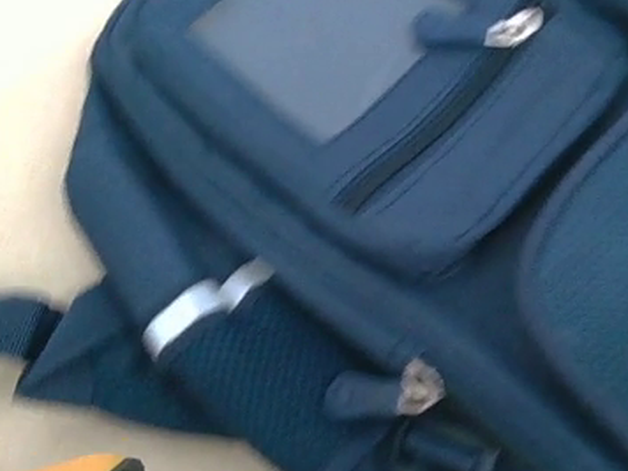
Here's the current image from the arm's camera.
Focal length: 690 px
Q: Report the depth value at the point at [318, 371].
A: I'd say 0.222 m.
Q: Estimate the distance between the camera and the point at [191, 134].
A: Its depth is about 0.262 m.
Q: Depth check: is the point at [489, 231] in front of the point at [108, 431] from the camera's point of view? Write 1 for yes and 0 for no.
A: 1
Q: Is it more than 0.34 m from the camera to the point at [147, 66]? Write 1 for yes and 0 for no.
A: 0
